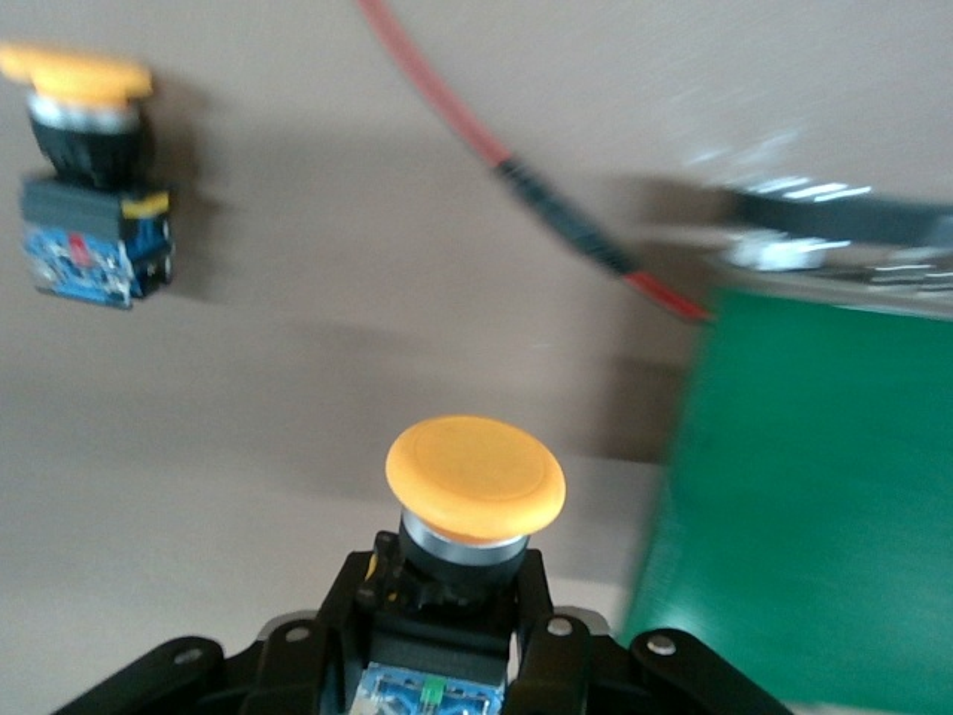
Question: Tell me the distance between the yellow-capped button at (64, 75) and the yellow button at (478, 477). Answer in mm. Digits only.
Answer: 170

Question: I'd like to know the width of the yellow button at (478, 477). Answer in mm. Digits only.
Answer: 38

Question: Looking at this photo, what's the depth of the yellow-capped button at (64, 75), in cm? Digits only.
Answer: 16.8

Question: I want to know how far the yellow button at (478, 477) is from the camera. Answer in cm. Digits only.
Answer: 12.2

